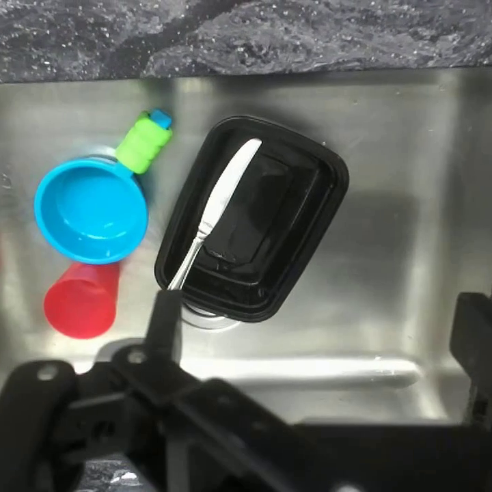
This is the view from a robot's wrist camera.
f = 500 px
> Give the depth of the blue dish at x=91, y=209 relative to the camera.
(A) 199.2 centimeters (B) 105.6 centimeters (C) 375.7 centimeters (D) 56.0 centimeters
(D)
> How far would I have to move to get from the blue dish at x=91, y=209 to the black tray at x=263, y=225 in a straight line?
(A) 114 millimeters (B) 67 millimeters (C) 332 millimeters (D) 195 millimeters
(D)
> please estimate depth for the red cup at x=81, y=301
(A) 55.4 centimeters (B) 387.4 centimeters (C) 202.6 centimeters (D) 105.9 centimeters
(A)
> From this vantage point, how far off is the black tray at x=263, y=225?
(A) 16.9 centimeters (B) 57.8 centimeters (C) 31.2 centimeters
(B)
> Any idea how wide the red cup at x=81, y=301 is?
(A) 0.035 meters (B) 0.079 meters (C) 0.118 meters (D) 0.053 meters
(B)
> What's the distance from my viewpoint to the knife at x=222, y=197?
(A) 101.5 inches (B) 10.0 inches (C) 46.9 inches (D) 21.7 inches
(D)
